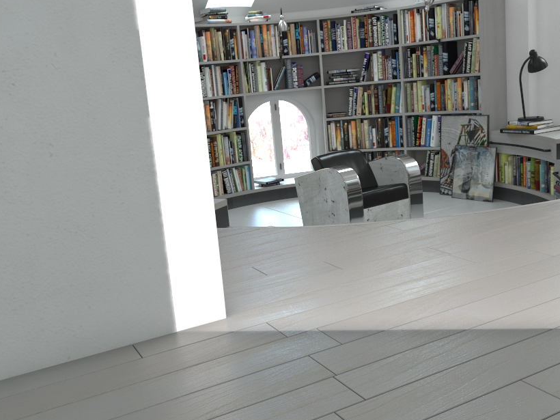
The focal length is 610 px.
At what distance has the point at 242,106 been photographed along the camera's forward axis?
6.86 m

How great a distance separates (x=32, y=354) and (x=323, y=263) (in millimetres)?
1107

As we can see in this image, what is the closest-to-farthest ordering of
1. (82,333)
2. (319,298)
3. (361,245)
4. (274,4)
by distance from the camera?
(82,333) → (319,298) → (361,245) → (274,4)

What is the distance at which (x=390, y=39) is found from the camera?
6724 mm

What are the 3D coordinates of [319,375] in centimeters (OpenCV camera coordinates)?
(9, 39, 146)

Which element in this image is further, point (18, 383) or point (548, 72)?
point (548, 72)

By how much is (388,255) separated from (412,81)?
16.6 ft

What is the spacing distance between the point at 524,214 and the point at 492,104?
3758 mm

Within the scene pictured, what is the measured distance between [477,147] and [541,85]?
2.80 ft

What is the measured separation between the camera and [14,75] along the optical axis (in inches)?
58.2

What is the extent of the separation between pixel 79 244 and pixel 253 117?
3221 cm

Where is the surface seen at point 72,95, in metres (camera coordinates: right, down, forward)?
(-0.54, -0.30, 1.55)

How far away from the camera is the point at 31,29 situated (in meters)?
1.48

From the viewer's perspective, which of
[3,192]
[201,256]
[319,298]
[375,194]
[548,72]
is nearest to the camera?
[3,192]

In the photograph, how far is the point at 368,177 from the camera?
5.43m

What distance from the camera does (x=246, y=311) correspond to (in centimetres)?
190

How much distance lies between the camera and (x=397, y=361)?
1.50 m

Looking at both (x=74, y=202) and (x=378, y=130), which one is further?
(x=378, y=130)

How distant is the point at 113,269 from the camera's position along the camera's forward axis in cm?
167

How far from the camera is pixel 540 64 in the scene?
18.6 feet

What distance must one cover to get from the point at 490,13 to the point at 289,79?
2241 millimetres

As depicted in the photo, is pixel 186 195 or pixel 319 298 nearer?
pixel 186 195

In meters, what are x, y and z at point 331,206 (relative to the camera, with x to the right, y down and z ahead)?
(0.42, -0.03, 4.97)
